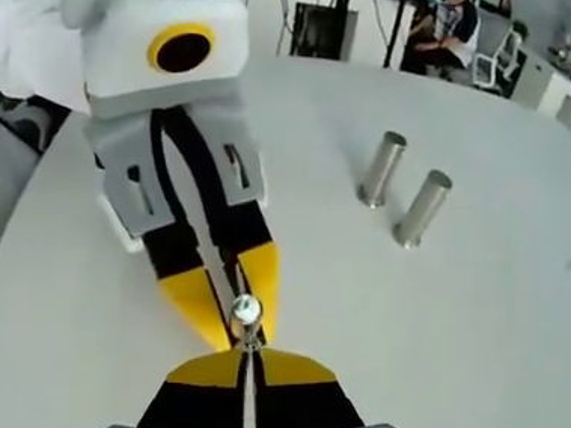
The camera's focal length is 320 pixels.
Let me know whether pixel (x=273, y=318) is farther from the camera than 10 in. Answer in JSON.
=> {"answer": false}
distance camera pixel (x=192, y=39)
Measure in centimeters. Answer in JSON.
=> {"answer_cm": 10.3}
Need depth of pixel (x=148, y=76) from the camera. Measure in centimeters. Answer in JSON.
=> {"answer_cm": 11.2}
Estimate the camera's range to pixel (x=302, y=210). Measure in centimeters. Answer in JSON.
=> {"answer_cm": 25.1}
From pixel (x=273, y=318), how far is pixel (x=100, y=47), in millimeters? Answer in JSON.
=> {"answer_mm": 138}
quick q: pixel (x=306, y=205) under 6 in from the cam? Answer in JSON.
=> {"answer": false}
